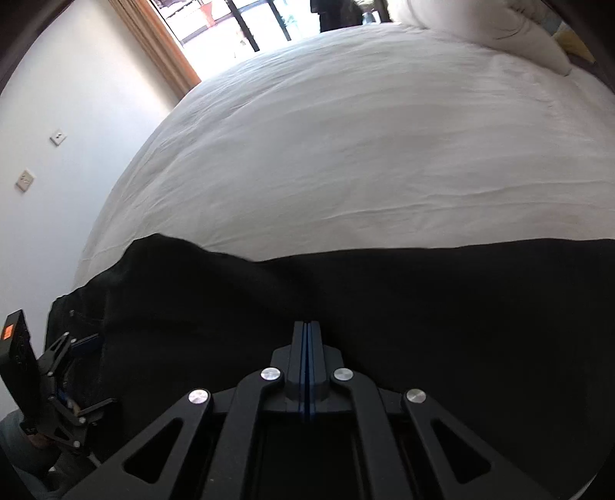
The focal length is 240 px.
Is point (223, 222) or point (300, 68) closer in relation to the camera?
point (223, 222)

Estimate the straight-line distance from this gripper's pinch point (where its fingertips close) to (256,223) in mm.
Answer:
100

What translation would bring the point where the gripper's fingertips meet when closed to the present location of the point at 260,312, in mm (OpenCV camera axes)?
(-29, -10, 9)

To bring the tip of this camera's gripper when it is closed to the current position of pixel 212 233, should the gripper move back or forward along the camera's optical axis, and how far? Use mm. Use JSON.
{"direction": "forward", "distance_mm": 69}

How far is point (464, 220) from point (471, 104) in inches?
8.59

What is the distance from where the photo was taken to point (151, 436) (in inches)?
1.67

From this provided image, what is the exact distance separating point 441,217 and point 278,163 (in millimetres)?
170

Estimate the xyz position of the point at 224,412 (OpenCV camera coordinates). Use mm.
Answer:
(-26, 45, 61)

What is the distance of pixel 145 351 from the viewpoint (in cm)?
14.8

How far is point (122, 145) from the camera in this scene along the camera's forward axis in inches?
45.45

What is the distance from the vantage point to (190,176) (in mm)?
292

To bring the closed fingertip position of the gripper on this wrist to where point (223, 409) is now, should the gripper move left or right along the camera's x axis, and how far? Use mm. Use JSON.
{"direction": "left", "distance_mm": 28}

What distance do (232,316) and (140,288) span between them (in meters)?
0.111

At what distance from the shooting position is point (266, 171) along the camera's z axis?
0.747ft

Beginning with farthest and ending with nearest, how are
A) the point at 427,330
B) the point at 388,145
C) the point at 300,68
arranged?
the point at 300,68 → the point at 388,145 → the point at 427,330

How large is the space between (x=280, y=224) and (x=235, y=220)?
0.046 meters

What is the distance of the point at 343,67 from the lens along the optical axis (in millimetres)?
353

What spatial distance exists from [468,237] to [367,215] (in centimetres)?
7.1

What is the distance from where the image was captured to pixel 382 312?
0.365ft

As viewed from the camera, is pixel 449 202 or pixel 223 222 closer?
pixel 449 202

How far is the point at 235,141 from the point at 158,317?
268mm

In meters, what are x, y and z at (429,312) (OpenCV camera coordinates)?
(0.060, 0.022, 0.103)

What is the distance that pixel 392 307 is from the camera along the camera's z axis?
0.111m

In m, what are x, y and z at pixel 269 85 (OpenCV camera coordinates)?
(-0.087, -0.414, 0.417)

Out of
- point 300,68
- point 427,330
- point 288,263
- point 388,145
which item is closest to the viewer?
point 427,330

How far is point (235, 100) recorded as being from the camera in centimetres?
44.2

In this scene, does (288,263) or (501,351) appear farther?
(288,263)
